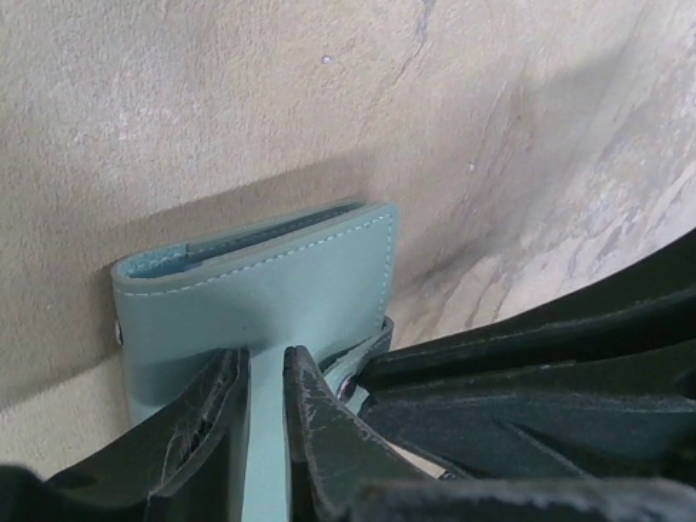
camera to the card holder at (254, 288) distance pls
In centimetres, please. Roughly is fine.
Somewhere near 14 centimetres.

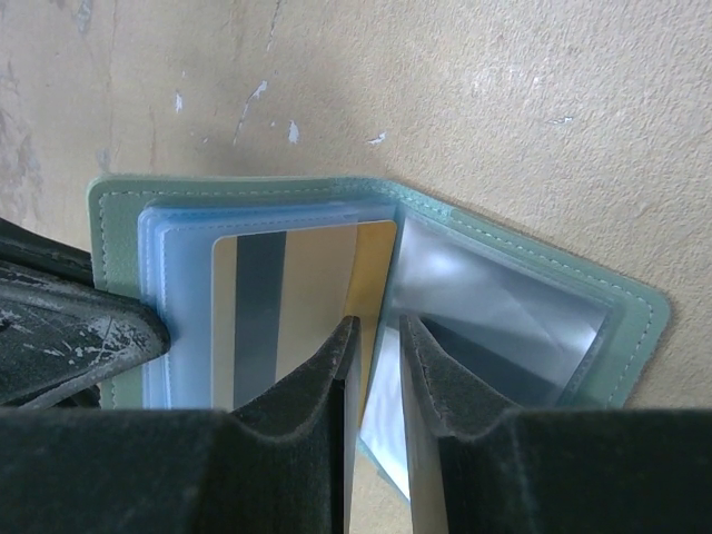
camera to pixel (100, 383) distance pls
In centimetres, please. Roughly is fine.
Somewhere near 12 centimetres.

